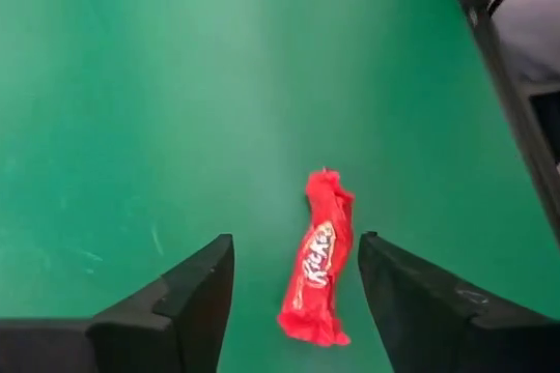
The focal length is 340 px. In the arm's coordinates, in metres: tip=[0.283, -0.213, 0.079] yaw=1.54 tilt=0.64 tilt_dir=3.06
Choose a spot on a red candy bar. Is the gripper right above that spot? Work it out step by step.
Red candy bar: pixel (309, 321)
Spot straight below the gripper: (281, 265)
Error right in the picture ≈ 0.014 m
Error up in the picture ≈ -0.029 m
Picture right, in the arm's axes = (cos(yaw), sin(yaw)) = (cos(1.54), sin(1.54)) = (0.031, 1.000)
Picture up, in the arm's axes = (-sin(yaw), cos(yaw)) = (-1.000, 0.031)
Move = error right × picture right + error up × picture up = 0.014 × (0.031, 1.000) + (-0.029) × (-1.000, 0.031) = (0.029, 0.013) m
Goal = tip + move = (0.283, -0.213) + (0.029, 0.013) = (0.312, -0.200) m
Length of the move = √(0.029² + 0.013²) = 0.032 m
Lined up (within 0.02 m)? 0.032 ≥ 0.02, so no
